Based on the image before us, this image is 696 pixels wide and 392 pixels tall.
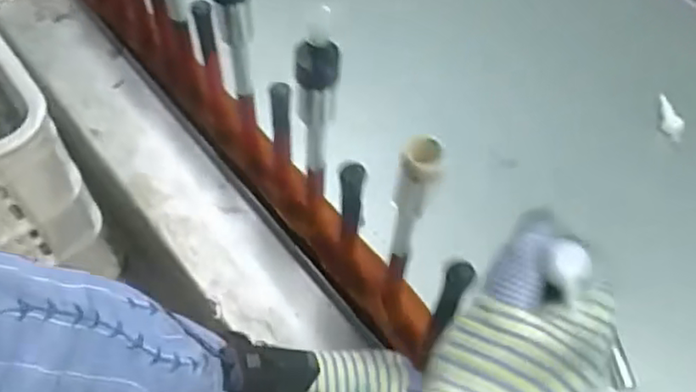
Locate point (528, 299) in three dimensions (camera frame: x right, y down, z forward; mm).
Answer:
(92, 52, 322)

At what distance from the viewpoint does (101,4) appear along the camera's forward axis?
0.79 meters

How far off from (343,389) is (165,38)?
48.1 cm

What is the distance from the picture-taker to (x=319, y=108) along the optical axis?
446 millimetres

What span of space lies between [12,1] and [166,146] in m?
0.28

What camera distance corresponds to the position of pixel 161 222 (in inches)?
24.71

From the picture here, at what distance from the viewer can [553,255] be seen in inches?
12.14

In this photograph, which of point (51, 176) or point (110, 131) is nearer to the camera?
point (51, 176)

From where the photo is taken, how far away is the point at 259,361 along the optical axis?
1.394ft

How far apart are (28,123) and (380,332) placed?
1.132ft

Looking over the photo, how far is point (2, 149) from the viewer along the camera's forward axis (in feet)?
1.76

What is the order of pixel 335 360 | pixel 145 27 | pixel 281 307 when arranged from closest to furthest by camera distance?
pixel 335 360
pixel 281 307
pixel 145 27

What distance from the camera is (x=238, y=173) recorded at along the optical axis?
2.114 ft

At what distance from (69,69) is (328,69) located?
16.86 inches

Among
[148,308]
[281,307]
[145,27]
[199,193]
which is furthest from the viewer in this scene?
[145,27]

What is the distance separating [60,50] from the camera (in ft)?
2.40

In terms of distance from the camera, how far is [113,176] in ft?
2.17

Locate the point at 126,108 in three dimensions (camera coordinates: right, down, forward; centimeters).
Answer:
(-24.0, -9.5, 68.9)

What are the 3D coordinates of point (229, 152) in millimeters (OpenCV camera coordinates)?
(-122, -45, 656)

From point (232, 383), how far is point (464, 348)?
170mm

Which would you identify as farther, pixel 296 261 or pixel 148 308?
pixel 296 261

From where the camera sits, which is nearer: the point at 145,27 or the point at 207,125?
the point at 207,125

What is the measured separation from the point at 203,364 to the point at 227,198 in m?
0.27
